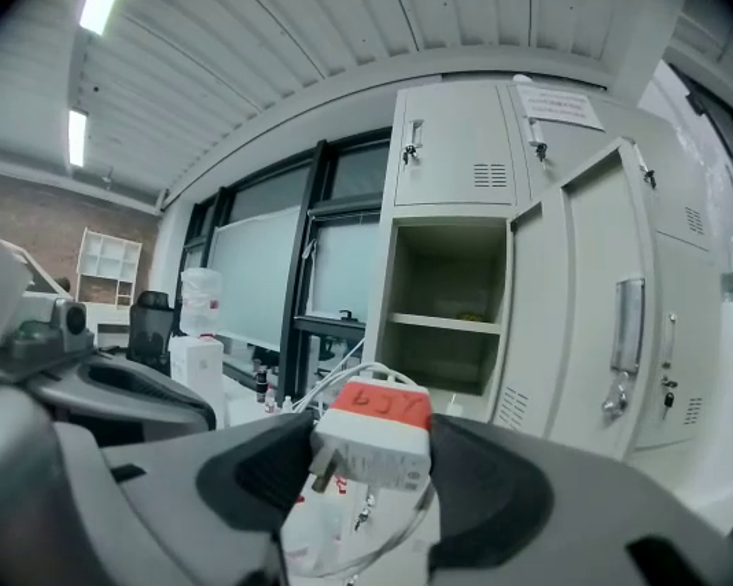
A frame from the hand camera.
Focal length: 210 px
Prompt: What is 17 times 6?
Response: It's 102

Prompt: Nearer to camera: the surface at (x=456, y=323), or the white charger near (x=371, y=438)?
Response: The white charger near (x=371, y=438)

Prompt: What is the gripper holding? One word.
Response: Charger

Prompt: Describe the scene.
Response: A gripper holds a white power adapter with a red label and a white cable in front of light grey metal lockers. One locker door is open, showing two mostly empty shelves. To the left are dark-framed windows, a water dispenser, a black office chair and a white shelving unit against a brick wall.

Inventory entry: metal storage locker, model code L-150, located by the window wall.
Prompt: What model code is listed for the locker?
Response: The listed model code is L-150.

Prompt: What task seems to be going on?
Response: Probably putting away or retrieving a charger

